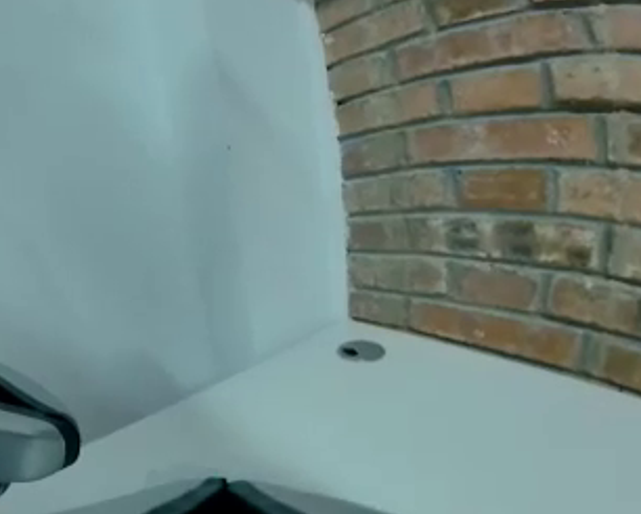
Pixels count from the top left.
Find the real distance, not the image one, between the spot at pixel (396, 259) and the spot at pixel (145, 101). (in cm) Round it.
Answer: Roughly 45 centimetres
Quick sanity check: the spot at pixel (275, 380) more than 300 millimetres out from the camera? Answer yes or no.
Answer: Yes
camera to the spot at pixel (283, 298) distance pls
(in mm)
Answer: Roughly 473 millimetres
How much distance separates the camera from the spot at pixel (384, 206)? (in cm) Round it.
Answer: Roughly 50 centimetres
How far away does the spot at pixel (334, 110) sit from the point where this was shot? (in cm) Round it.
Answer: Roughly 52 centimetres
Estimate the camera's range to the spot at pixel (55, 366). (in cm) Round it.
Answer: Roughly 33 centimetres
